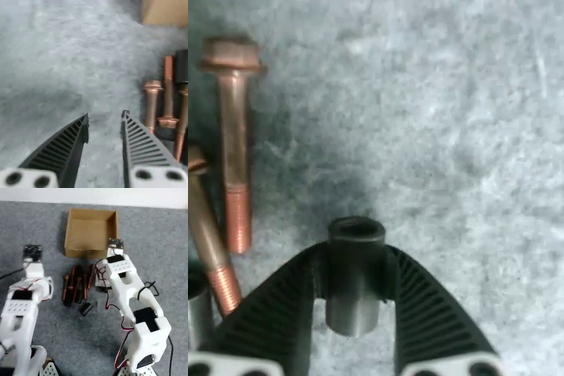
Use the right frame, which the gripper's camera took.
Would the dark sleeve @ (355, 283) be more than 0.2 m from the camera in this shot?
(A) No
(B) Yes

A

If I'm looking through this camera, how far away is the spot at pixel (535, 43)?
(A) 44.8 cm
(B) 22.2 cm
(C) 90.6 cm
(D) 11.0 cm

D

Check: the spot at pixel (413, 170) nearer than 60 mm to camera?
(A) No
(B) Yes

A

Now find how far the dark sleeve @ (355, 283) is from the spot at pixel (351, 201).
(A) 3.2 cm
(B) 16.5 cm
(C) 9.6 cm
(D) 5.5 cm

A

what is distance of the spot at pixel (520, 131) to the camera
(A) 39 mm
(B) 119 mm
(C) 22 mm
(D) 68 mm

B

